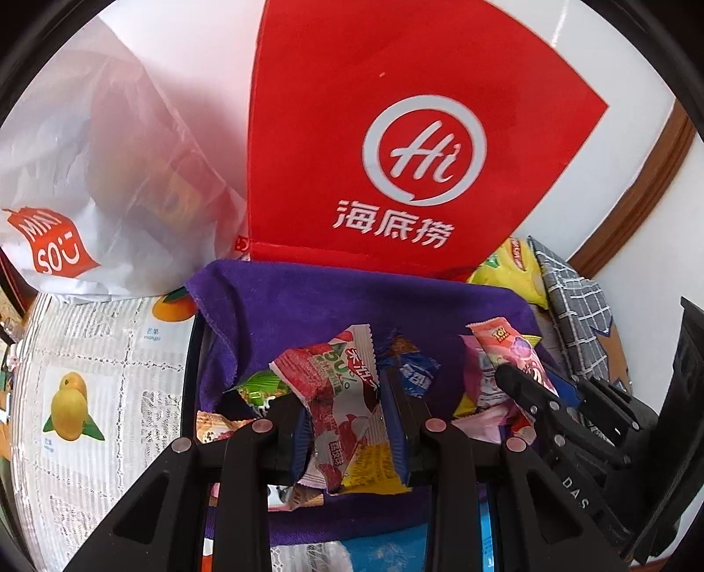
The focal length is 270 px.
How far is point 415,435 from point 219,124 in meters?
0.290

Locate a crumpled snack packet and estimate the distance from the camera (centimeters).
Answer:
(339, 391), 10.4 centimeters

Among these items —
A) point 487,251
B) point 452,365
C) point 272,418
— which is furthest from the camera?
point 452,365

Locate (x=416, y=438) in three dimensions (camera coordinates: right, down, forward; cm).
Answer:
(2.0, 3.9, 7.1)

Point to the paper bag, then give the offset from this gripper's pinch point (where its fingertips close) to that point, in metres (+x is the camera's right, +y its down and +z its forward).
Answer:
(374,131), offset (0.016, -0.138, 0.006)

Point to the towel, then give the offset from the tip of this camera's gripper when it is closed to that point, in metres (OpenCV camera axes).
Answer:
(307,303), offset (-0.035, -0.037, 0.106)

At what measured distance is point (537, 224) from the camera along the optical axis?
1.233ft

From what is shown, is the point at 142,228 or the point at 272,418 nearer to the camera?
the point at 272,418

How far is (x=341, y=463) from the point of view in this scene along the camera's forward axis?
10.4 centimetres

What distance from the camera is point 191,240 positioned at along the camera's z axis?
18.6 centimetres

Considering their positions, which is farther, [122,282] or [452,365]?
[452,365]

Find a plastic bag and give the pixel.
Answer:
(88, 175)

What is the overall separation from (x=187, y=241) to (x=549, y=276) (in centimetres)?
44.2

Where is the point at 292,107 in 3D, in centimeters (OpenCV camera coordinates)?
(-3.1, -11.0, 11.9)

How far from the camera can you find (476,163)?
0.152m

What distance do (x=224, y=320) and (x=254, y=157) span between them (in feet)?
0.397

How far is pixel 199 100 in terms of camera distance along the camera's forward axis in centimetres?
17.1

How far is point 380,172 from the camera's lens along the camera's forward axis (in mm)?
162

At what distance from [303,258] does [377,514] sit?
21.1 centimetres

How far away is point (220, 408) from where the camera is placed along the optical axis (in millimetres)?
163

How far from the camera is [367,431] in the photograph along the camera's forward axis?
115 millimetres
